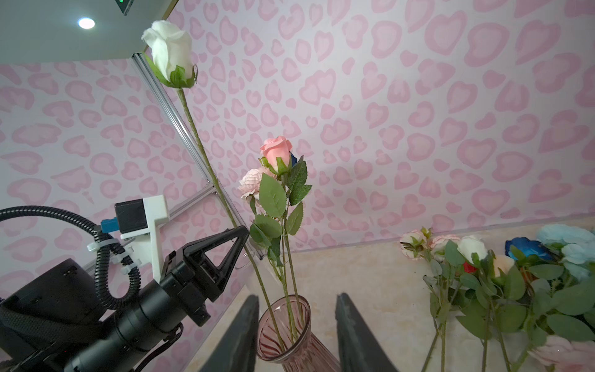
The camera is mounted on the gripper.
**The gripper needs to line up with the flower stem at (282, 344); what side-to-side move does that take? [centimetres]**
That's 1.9 cm to the left.

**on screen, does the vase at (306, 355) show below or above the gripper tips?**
The vase at (306, 355) appears below the gripper tips in the photo.

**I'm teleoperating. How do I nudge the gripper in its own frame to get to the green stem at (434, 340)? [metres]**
Move 0.261 m to the right, 0.322 m down and 0.159 m forward.

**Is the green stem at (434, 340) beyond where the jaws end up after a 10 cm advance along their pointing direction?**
yep

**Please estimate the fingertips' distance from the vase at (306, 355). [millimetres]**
Around 269 mm, I'd say.

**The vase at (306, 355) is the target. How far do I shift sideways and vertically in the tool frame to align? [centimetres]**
In the gripper's frame, pointing the fingers straight at the vase at (306, 355) calls for a shift of 1.8 cm to the right and 24.8 cm down.

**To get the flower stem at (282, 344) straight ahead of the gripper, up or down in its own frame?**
The gripper should go down.

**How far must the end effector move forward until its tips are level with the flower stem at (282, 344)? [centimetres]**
That'd be 12.8 cm.

